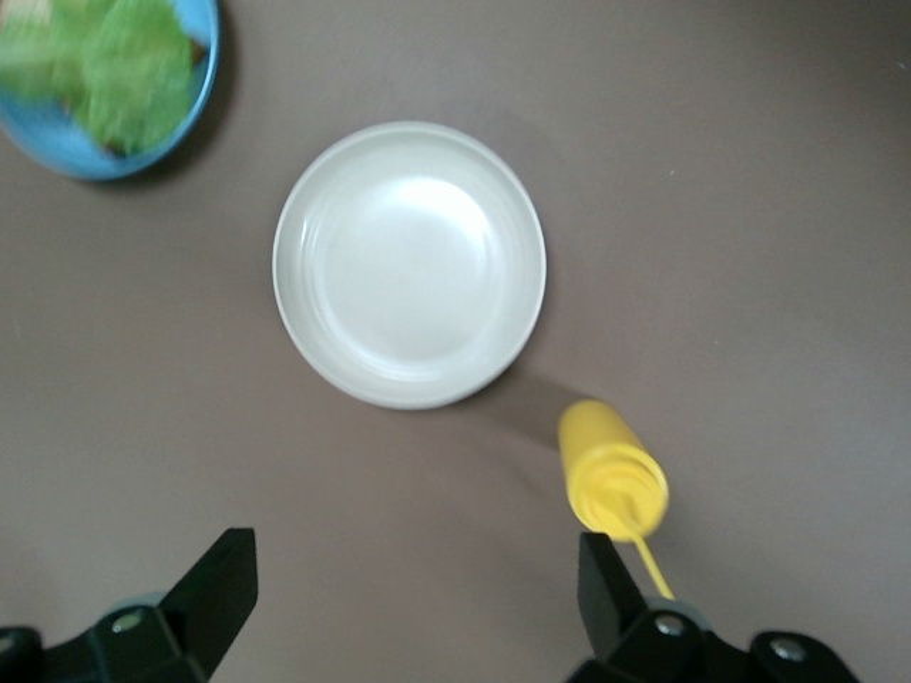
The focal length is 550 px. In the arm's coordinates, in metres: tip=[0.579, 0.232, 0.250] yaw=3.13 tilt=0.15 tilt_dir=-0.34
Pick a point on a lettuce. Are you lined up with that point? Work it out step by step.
Lettuce: at (111, 60)
Going straight down, the gripper lands at: (489, 400)
Gap right in the image ~ -0.263 m
Gap up in the image ~ 0.247 m
Image right, in the arm's axes = (cos(yaw), sin(yaw)) = (cos(3.13), sin(3.13)) = (-1.000, 0.012)
Image up, in the arm's axes = (-sin(yaw), cos(yaw)) = (-0.012, -1.000)
Move = gap right * image right + gap up * image up = -0.263 * (-1.000, 0.012) + 0.247 * (-0.012, -1.000) = (0.260, -0.250) m
New position = tip + move = (0.579, 0.232) + (0.260, -0.250) = (0.839, -0.018) m
Distance to move = sqrt(0.260**2 + (-0.250)**2) = 0.361 m
Lined up (within 0.02 m)? 0.361 >= 0.02, so no
